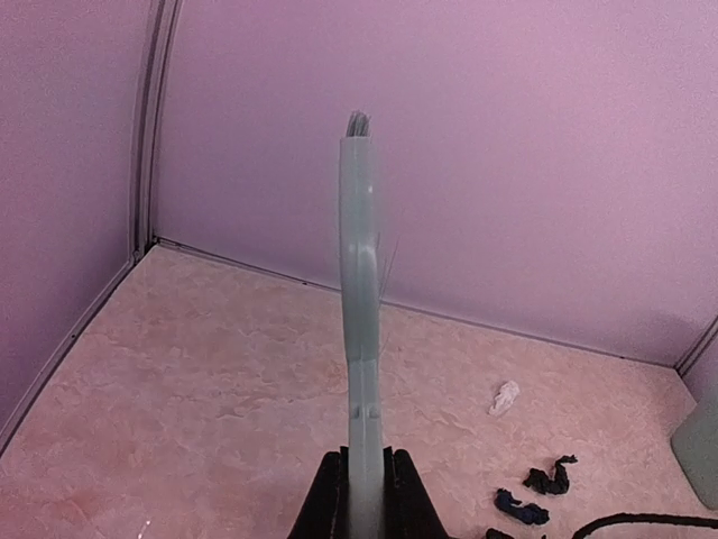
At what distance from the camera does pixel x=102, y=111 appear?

I'd say 0.37 m.

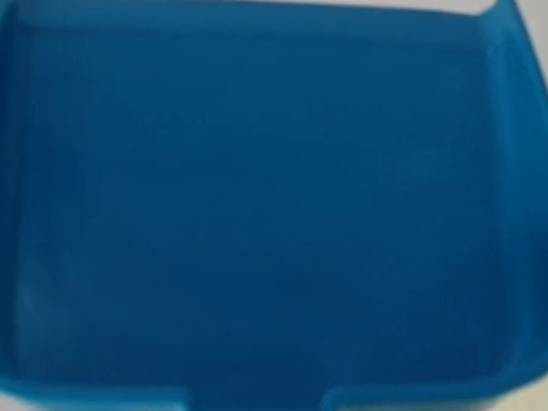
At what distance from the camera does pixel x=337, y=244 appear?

I'd say 0.15 m.

